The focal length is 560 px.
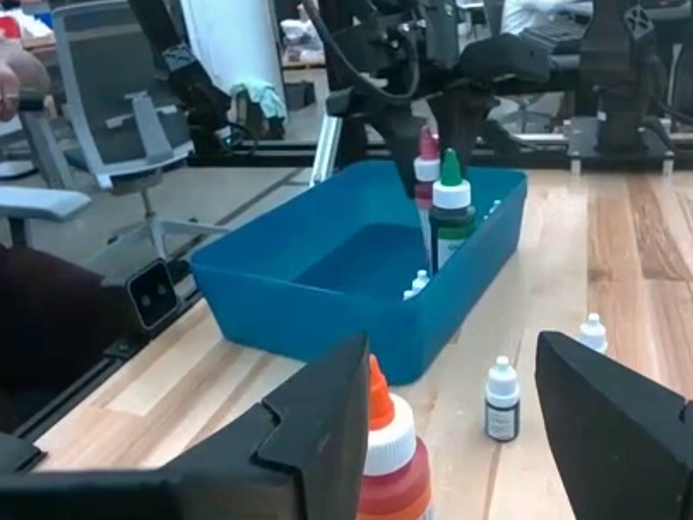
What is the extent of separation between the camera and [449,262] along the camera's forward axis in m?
0.358

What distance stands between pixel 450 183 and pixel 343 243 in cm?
19.9

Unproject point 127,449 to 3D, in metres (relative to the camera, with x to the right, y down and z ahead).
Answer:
(-0.128, 0.112, 0.341)

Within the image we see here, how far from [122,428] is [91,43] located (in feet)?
4.490

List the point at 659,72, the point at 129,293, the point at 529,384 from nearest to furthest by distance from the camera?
1. the point at 529,384
2. the point at 129,293
3. the point at 659,72

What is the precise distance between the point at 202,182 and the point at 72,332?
39.8 cm

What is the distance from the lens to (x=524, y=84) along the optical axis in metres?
0.425

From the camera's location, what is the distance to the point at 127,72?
4.893ft

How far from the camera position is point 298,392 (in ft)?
0.260

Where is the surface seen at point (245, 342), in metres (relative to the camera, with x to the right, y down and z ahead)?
(-0.073, 0.061, 0.417)

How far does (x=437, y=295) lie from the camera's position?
351mm

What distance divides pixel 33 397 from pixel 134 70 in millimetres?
1247

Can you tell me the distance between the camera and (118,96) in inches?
58.38

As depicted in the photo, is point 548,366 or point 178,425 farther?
point 178,425

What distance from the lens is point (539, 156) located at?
686 millimetres

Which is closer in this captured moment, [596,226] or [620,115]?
[596,226]

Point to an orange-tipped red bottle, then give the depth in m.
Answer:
[385,460], 0.190 m

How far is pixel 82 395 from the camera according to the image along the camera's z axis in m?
0.396
